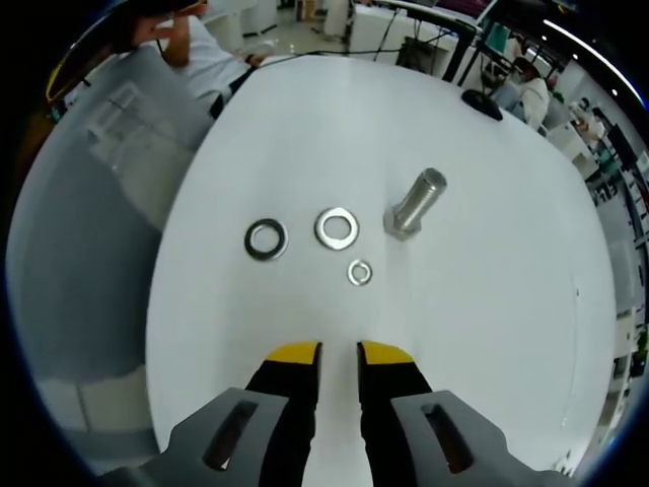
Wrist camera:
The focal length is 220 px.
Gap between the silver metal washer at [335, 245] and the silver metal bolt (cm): 2.2 centimeters
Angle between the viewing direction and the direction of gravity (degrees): 22 deg
